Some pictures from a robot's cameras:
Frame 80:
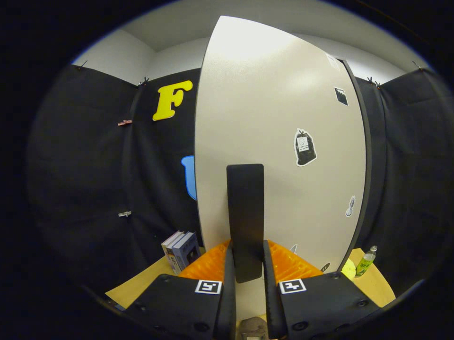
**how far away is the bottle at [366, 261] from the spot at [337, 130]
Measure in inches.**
Best guess: 22.5 inches.

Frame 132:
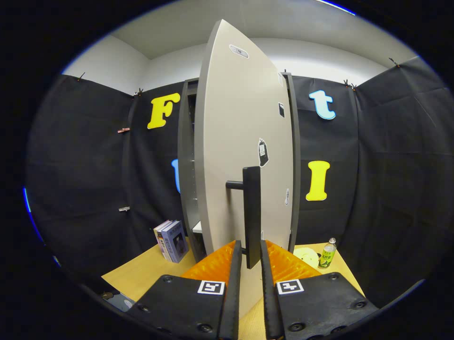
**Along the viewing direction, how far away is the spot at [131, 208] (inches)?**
Estimated at 38.4 inches.

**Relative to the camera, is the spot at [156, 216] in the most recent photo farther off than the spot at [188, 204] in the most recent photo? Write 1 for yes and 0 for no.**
1

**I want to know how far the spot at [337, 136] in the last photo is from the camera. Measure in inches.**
Close to 31.1 inches.

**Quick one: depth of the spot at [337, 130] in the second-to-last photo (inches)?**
It's roughly 7.6 inches from the lens.

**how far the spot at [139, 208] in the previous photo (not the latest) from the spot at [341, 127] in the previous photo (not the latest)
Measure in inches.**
It's about 41.3 inches.

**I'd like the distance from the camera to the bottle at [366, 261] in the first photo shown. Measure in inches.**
Roughly 11.1 inches from the viewpoint.

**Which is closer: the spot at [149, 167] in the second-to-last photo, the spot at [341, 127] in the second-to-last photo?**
Going with the spot at [341, 127] in the second-to-last photo.

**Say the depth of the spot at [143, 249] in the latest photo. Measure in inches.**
38.1 inches, roughly.

